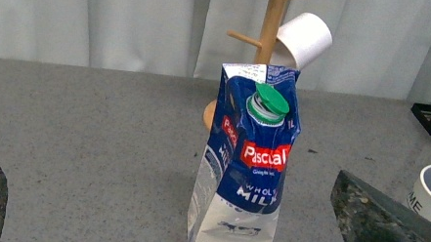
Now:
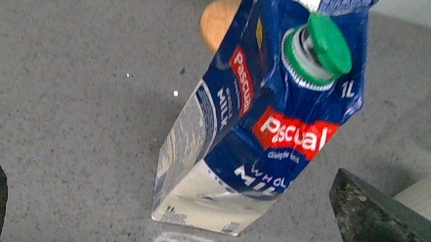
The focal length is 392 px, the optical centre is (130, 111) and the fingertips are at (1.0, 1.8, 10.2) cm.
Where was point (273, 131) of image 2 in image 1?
[251, 154]
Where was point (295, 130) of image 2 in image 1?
[268, 155]
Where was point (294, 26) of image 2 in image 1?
[252, 94]
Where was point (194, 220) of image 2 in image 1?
out of view
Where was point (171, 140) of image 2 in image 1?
[194, 199]
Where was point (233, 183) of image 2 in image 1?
[238, 203]
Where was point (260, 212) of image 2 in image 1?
[269, 234]
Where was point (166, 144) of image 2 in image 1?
[191, 206]
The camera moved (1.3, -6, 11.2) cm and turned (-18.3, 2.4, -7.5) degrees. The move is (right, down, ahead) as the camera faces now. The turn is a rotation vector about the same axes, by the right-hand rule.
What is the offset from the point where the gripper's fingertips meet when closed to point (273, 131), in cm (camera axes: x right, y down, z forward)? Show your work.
Match in image 1: (251, 154)
Lens distortion: small
Corrected for the turn = (251, 154) rotated by (18.3, -2.4, 7.5) degrees = (236, 43)
Disparity in y = 43 - 131 = -88 px
Pixels from centre = 43 - 111 = -68 px
Depth = (focal length * move down - pixels from centre * move ahead) / disparity = (392 * (-6) - (-68) * 11.2) / (-88) = (-2352 - (-761.6)) / (-88) = -1590.4 / (-88) = 18.1 cm
Right of the camera = (x - centre x) * depth / focal length = (273 - 130) * 18.1 / 392 = 6.6 cm
Down from the camera = (y - centre y) * depth / focal length = (131 - 111) * 18.1 / 392 = 0.9 cm
From the fingertips = (right, down, depth) - fingertips = (6.6, 0.9, 18.1) - (1.0, 1.8, 10.2) = (5.6, -0.9, 7.9) cm
If I closed now, would that point be between the fingertips? no
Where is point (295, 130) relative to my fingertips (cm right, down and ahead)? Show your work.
Match in image 1: (268, 155)
Lens distortion: small
Corrected for the turn = (268, 155) rotated by (18.3, -2.4, 7.5) degrees = (252, 46)
Disparity in y = 46 - 130 = -84 px
Pixels from centre = 46 - 111 = -65 px
Depth = (focal length * move down - pixels from centre * move ahead) / disparity = (392 * (-6) - (-65) * 11.2) / (-84) = (-2352 - (-728)) / (-84) = -1624 / (-84) = 19.3 cm
Right of the camera = (x - centre x) * depth / focal length = (295 - 130) * 19.3 / 392 = 8.1 cm
Down from the camera = (y - centre y) * depth / focal length = (130 - 111) * 19.3 / 392 = 0.9 cm
From the fingertips = (right, down, depth) - fingertips = (8.1, 0.9, 19.3) - (1.0, 1.8, 10.2) = (7.1, -0.9, 9.1) cm
If I closed now, would that point be between the fingertips? no
